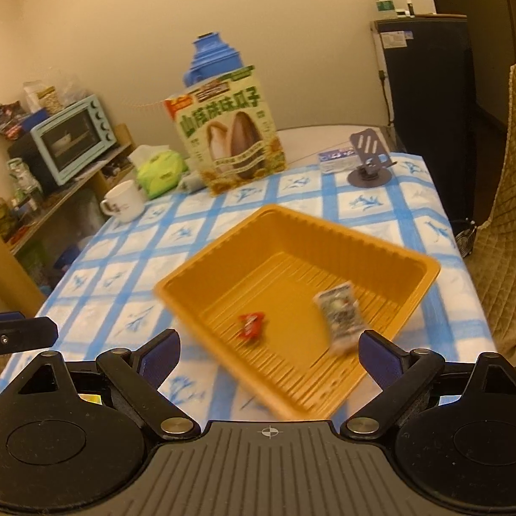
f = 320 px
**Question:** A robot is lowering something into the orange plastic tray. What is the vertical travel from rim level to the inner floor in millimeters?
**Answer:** 64

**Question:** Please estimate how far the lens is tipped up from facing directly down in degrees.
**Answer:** 53

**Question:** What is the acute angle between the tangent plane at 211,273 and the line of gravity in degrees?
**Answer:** 15

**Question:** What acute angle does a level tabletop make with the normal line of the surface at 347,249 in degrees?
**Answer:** 14

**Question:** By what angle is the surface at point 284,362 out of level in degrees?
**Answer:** 1

